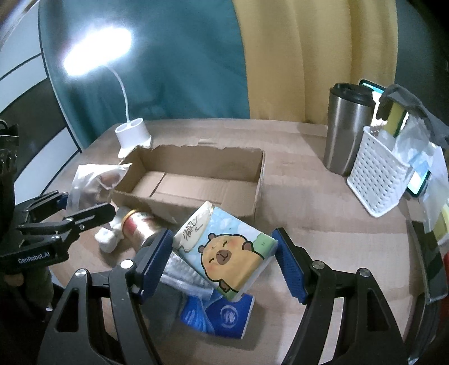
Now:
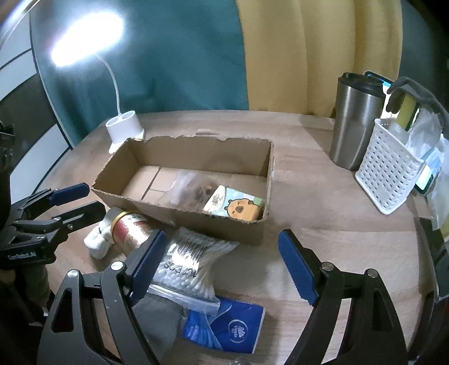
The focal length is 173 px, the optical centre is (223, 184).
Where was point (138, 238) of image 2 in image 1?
[145, 233]
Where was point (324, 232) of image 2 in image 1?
[315, 232]
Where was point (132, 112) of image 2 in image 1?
[140, 120]
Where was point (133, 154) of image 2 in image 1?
[141, 160]
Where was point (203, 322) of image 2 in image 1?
[198, 307]
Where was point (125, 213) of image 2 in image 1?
[134, 211]
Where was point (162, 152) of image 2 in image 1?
[168, 158]
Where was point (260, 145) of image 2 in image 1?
[253, 153]
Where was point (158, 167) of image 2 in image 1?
[164, 172]
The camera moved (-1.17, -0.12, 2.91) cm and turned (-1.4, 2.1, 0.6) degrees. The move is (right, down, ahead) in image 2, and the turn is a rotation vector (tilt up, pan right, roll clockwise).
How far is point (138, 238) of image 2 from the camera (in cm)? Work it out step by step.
In image 1: (145, 233)
Lens distortion: too large to triangulate
Depth by eye ≈ 16.1 cm
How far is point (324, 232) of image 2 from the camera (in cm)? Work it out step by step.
In image 1: (315, 232)
Lens distortion: too large to triangulate
Depth by eye ≈ 19.0 cm
